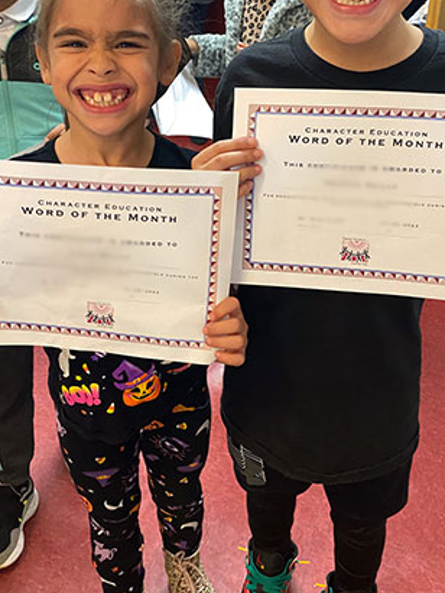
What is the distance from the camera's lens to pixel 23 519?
1443mm

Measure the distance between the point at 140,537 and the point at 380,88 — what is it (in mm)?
815

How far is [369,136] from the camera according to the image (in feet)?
2.33

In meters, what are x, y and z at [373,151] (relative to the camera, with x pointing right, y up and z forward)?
(0.17, 0.16, 0.72)

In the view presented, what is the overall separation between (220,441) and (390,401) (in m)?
0.86

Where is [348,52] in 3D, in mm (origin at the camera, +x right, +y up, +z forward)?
(150, 288, 742)

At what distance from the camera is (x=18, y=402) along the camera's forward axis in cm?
130

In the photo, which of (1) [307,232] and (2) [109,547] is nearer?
(1) [307,232]

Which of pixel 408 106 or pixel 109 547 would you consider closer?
pixel 408 106

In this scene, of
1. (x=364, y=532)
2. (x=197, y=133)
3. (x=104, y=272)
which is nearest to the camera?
(x=104, y=272)

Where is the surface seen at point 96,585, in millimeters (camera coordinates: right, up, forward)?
(-251, -571, 1341)

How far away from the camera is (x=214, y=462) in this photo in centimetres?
163

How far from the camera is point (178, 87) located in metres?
2.57

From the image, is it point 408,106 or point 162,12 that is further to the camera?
point 162,12

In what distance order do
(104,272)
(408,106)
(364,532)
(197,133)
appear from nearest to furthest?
(408,106) < (104,272) < (364,532) < (197,133)

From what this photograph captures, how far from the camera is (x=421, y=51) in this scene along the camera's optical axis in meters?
0.74

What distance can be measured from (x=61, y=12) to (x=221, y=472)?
1132 millimetres

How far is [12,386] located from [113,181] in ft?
2.16

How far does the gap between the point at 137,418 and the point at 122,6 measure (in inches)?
22.0

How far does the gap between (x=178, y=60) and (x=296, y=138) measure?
0.29 meters

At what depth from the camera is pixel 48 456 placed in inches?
64.6

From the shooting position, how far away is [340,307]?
32.9 inches

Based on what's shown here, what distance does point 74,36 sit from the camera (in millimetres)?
812
